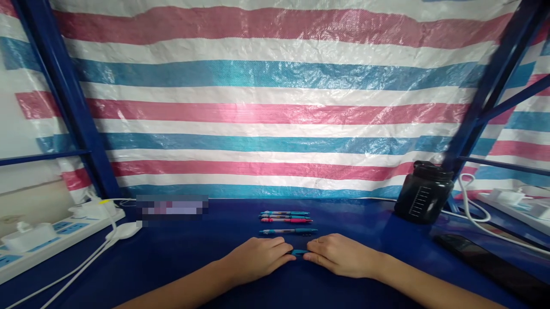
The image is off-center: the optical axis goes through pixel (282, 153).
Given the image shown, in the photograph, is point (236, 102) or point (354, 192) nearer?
point (236, 102)

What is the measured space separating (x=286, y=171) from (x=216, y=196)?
1.066ft

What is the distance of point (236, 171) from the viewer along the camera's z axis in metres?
0.541

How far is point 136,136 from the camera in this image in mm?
477

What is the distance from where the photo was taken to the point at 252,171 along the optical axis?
21.20 inches

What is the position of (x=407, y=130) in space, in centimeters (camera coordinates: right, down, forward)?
(39.4, -9.6, 43.3)

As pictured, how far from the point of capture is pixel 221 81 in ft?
1.247

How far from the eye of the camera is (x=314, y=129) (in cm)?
45.9

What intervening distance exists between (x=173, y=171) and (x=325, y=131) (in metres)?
0.610

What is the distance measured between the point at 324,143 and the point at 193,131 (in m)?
0.462

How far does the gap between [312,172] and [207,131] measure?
1.391ft

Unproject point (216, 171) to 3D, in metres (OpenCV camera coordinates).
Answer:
(-0.259, 0.096, 0.540)

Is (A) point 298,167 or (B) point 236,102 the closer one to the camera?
(B) point 236,102

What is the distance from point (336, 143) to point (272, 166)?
0.265 metres

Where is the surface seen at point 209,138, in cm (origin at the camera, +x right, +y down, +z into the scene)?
(-25.9, -7.0, 48.9)

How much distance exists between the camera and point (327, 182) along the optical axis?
0.513 m

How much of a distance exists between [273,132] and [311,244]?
0.391 m

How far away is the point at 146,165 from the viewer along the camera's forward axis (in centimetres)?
52.1

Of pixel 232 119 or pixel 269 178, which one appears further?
pixel 269 178

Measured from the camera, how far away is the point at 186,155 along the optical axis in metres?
0.516

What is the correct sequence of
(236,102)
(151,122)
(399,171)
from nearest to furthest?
(236,102) < (151,122) < (399,171)

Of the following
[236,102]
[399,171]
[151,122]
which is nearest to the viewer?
[236,102]

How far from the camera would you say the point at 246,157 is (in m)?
0.517
